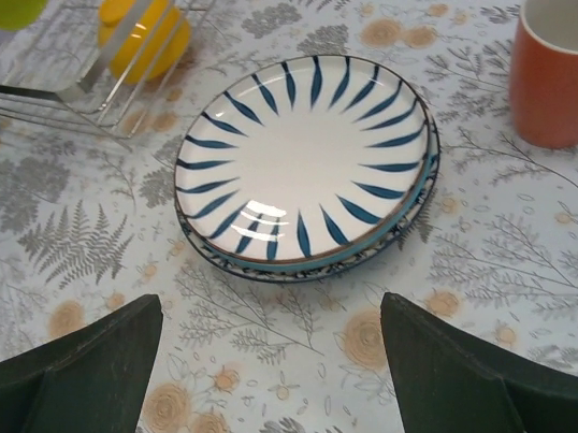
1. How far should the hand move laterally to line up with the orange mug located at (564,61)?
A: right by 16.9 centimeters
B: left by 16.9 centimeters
A
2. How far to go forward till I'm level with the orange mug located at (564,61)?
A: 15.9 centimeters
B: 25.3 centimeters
A
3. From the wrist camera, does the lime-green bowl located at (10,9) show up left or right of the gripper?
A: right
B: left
B
